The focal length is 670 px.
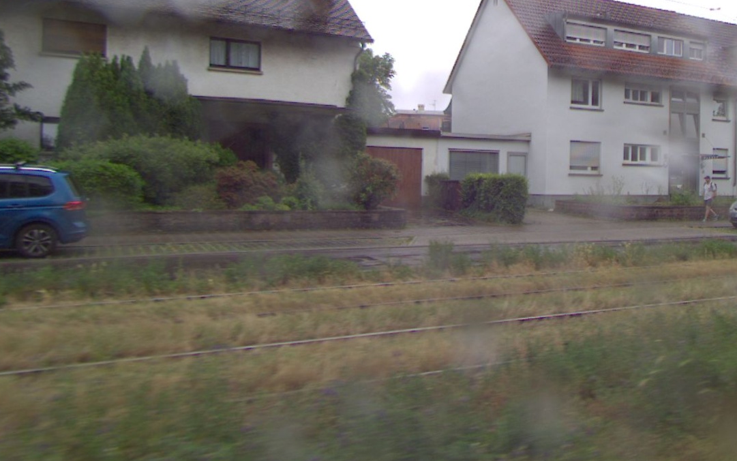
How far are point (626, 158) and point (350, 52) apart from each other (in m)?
14.0

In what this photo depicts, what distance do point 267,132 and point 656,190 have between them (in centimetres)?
1785

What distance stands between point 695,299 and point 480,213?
14693 millimetres

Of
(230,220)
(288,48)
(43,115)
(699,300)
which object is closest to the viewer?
(699,300)

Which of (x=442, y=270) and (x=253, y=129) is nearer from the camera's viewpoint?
(x=442, y=270)

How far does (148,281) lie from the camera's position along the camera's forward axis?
973 centimetres

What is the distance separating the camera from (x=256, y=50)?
23.8m

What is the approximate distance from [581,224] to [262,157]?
11.3 meters

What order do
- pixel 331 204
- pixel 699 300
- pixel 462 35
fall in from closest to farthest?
pixel 699 300 < pixel 331 204 < pixel 462 35

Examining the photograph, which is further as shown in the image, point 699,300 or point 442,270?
point 442,270

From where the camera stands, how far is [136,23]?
22.4 meters

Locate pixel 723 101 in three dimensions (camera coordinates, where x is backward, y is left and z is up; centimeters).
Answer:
(-3197, -1830, 635)

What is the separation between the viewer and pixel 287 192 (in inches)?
797

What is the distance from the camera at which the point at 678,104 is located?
100ft

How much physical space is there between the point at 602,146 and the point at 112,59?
19.9 meters

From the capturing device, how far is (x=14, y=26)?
21383 mm

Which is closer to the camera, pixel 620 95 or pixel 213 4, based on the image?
pixel 213 4

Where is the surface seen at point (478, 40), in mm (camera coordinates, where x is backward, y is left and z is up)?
(-33301, -5610, 9307)

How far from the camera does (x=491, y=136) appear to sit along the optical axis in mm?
28901

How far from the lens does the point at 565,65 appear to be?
28204 millimetres

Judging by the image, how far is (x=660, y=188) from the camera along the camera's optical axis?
30.6 meters

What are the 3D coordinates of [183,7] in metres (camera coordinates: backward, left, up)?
(-22.24, 5.83, 6.87)

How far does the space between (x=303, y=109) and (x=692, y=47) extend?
21.7 m
